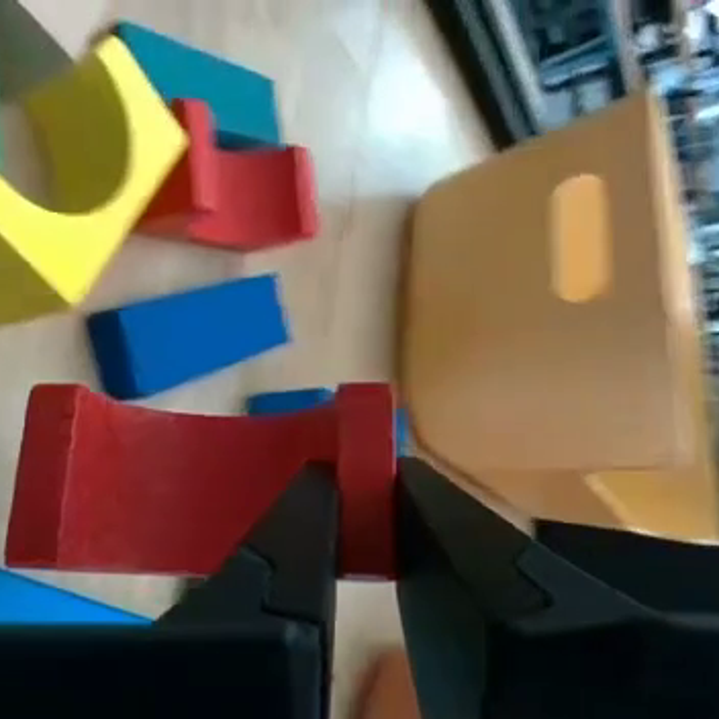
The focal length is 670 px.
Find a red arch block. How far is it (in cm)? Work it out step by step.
Position in the image: (148, 483)
Endpoints: (17, 481), (393, 481)
Apparent span = 393 - 17 = 376 px
Physical span ~ 6.1 cm
Depth = focal length * physical span / apparent span = 670 * 6.1 / 376 = 10.9 cm
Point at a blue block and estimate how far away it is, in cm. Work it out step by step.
Position in the image: (170, 338)
Endpoints: (178, 293), (199, 374)
Apparent span = sqrt((199 - 178)**2 + (374 - 293)**2) = 84 px
Physical span ~ 2.3 cm
Depth = focal length * physical span / apparent span = 670 * 2.3 / 84 = 18.3 cm
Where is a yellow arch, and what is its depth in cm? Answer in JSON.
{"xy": [111, 133], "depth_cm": 15.2}
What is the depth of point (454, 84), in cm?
45.4
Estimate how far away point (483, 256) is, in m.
0.301
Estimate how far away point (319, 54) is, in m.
0.291
